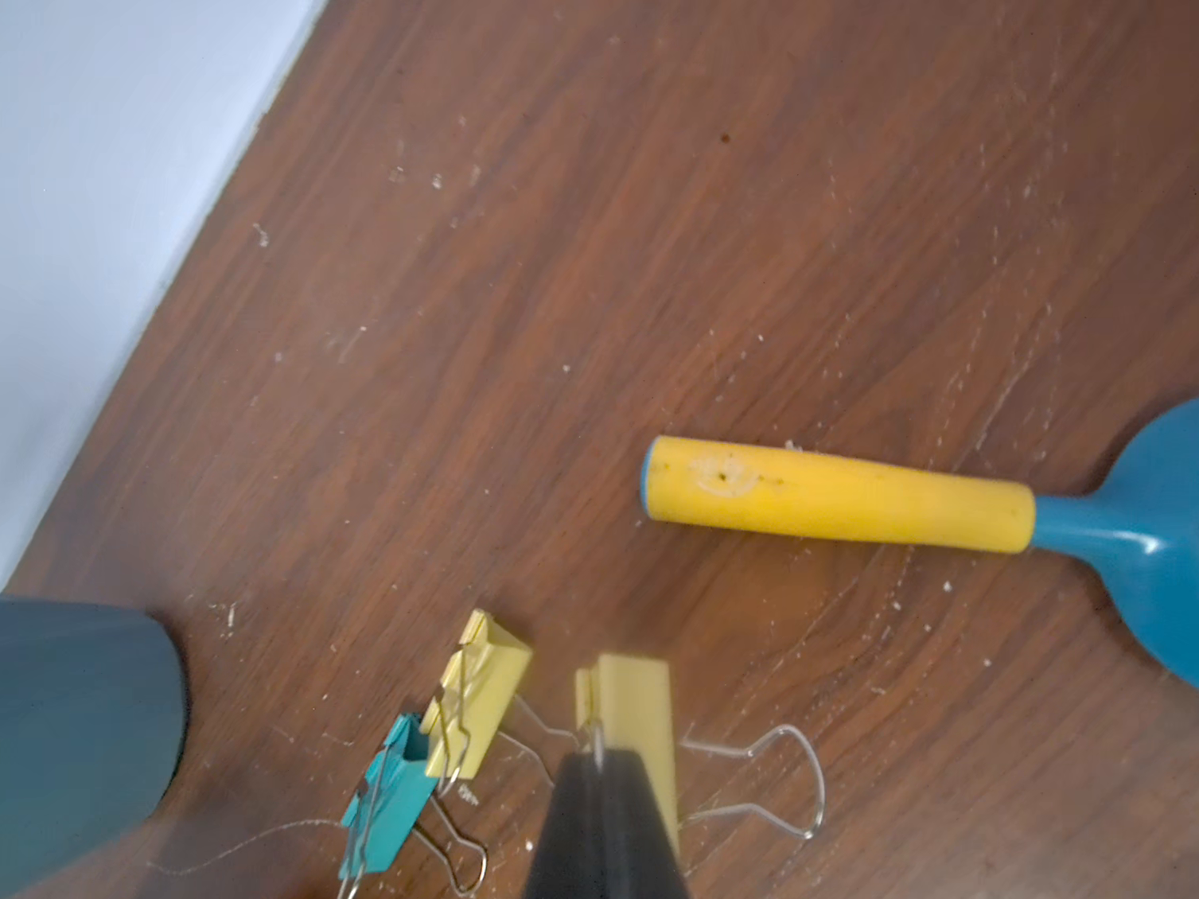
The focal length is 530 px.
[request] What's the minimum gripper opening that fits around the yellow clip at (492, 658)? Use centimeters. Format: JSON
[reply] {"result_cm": 2.7}
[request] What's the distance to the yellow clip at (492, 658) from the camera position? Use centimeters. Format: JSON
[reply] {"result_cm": 18.9}
